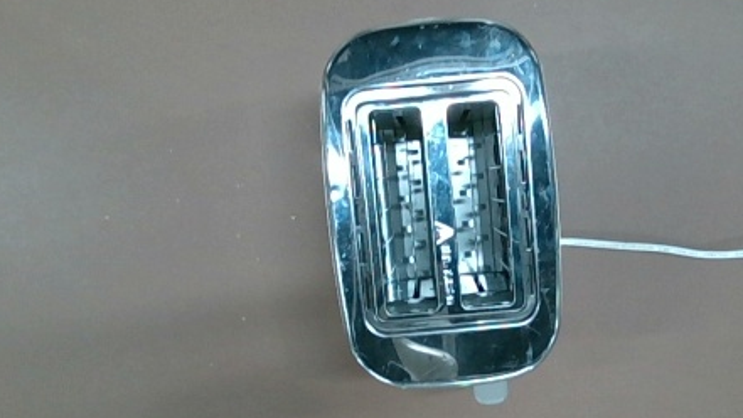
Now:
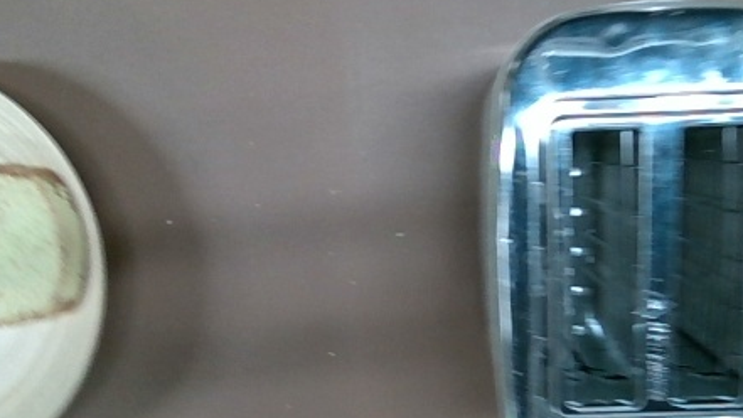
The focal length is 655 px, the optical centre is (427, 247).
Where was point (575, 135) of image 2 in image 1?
[372, 116]
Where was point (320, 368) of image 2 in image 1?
[236, 331]
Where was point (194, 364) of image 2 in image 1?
[133, 335]
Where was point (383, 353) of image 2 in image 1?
[286, 315]
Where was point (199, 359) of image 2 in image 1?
[137, 330]
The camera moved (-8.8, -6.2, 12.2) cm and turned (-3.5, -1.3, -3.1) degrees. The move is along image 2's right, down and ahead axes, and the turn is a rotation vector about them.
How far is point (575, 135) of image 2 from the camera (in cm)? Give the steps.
Match in image 1: (372, 116)
Lens distortion: small
Without the rotation = (372, 116) rotated by (3.5, 1.3, 3.1) degrees = (395, 72)
Parallax in x = 395 - 575 = -180 px
Pixels from centre = 395 - 427 = -32 px
Depth = (focal length * move right - pixels from centre * move ahead) / parallax = (655 * (-8.8) - (-32) * 12.2) / (-180) = (-5764 - (-390.4)) / (-180) = -5373.6 / (-180) = 29.9 cm
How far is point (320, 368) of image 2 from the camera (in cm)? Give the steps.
Match in image 1: (236, 331)
Lens distortion: small
Without the rotation = (236, 331) rotated by (3.5, 1.3, 3.1) degrees = (250, 280)
Parallax in y = 280 - 368 = -88 px
Pixels from centre = 280 - 247 = 33 px
Depth = (focal length * move down - pixels from centre * move ahead) / parallax = (655 * (-6.2) - 33 * 12.2) / (-88) = (-4061 - 402.6) / (-88) = -4463.6 / (-88) = 50.7 cm
